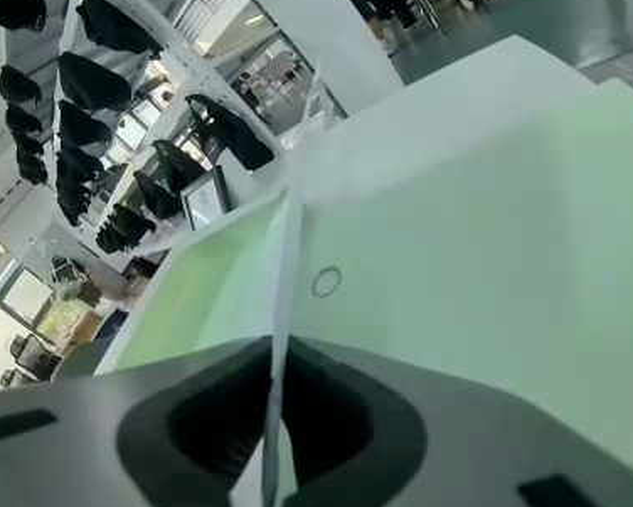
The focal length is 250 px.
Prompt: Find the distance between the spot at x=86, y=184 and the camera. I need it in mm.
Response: 1031mm

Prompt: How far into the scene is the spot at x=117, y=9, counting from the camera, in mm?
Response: 283mm

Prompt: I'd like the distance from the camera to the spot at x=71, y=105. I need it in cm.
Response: 55.1cm

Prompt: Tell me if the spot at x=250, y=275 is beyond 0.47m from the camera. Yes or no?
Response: No

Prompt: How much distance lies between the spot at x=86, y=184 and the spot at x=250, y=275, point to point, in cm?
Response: 145.3cm

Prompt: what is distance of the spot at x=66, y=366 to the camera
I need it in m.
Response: 0.608m

